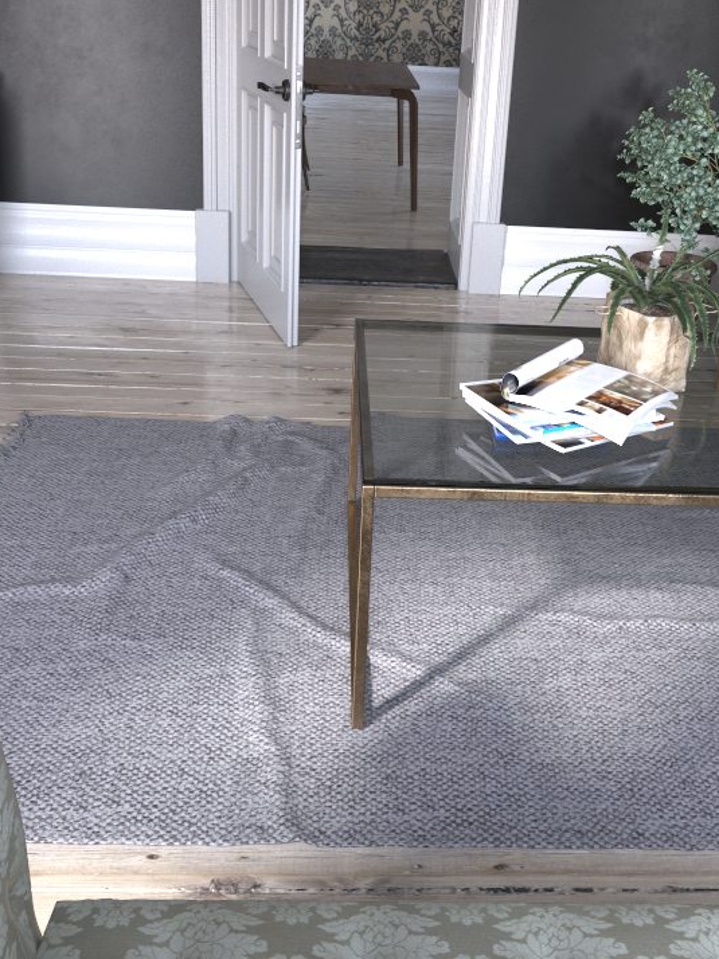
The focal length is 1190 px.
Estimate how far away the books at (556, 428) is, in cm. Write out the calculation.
Edge pixels: (472, 407), (664, 417)
Actual size ≈ 40.5 cm
Apparent size = sqrt((664 - 472)^2 + (417 - 407)^2) = 192 px
Distance from the camera = focal length * actual size / apparent size = 1190 * 40.5 / 192 = 251.0 cm
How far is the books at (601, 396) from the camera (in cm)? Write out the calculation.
Edge pixels: (504, 385), (676, 397)
Actual size ≈ 36.3 cm
Apparent size = sqrt((676 - 504)^2 + (397 - 385)^2) = 172 px
Distance from the camera = focal length * actual size / apparent size = 1190 * 36.3 / 172 = 251.1 cm
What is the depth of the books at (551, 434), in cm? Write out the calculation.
Edge pixels: (494, 435), (597, 432)
Actual size ≈ 21.8 cm
Apparent size = sqrt((597 - 494)^2 + (435 - 432)^2) = 103 px
Distance from the camera = focal length * actual size / apparent size = 1190 * 21.8 / 103 = 251.9 cm
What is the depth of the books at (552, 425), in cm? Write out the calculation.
Edge pixels: (469, 405), (662, 418)
Actual size ≈ 40.7 cm
Apparent size = sqrt((662 - 469)^2 + (418 - 405)^2) = 193 px
Distance from the camera = focal length * actual size / apparent size = 1190 * 40.7 / 193 = 250.9 cm
